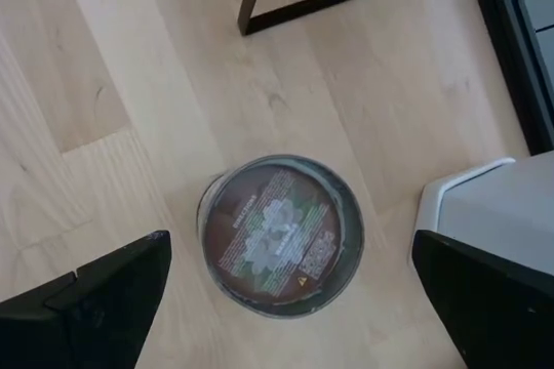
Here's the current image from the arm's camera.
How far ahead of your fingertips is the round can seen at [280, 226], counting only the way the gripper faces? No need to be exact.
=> 0.05 meters
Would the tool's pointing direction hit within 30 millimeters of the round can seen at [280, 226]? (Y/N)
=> Y
